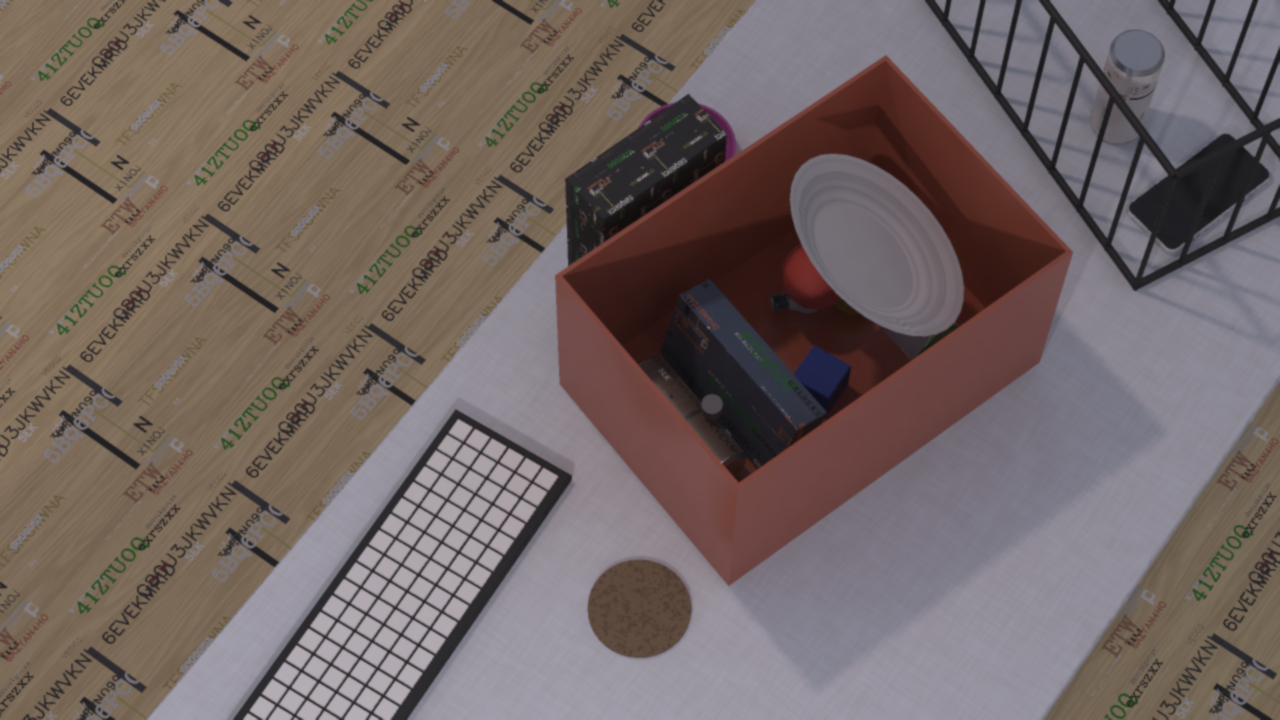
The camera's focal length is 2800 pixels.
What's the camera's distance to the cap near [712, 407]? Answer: 2.58 metres.
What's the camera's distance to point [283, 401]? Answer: 3.34 metres.
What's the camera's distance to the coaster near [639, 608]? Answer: 2.56 metres.
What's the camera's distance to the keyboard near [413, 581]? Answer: 2.56 metres.
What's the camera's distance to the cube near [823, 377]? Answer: 2.63 metres.
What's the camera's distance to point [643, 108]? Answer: 3.53 metres.
